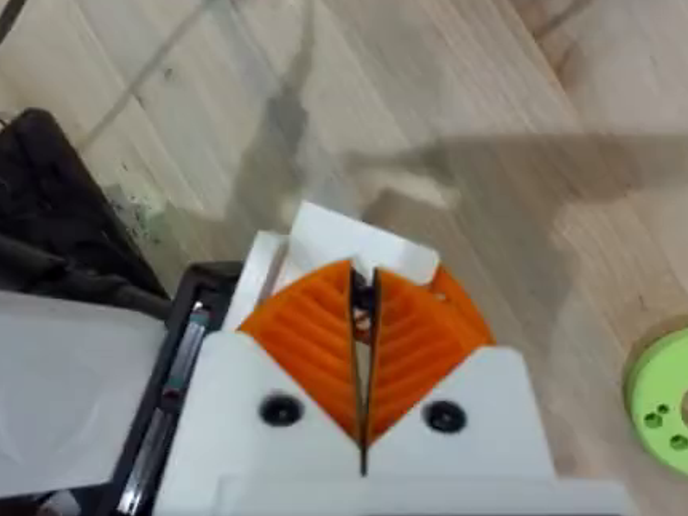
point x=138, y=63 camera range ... 13.8 inches
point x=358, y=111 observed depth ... 13.0 inches
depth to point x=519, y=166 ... 12.5 inches
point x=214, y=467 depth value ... 4.1 inches
